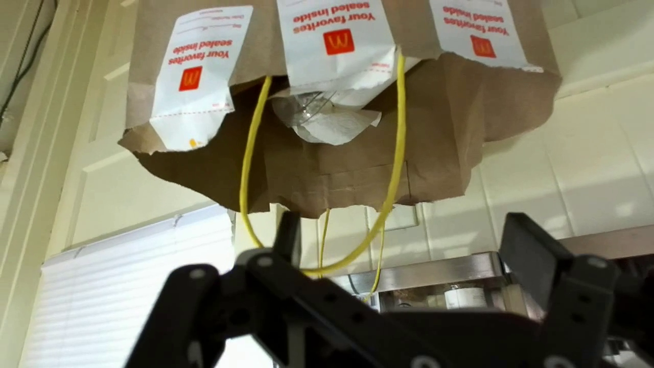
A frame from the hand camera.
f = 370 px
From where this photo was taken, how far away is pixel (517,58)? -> ~21.8 cm.
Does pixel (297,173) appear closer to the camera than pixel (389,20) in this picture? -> Nope.
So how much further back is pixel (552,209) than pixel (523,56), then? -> ~23.2 cm.
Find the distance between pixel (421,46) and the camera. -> ~19.6 cm.
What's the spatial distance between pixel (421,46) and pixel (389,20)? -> ~2.4 cm.
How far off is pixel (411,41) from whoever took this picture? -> ~19.8 cm.
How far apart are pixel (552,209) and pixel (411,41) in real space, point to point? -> ~35.4 cm.
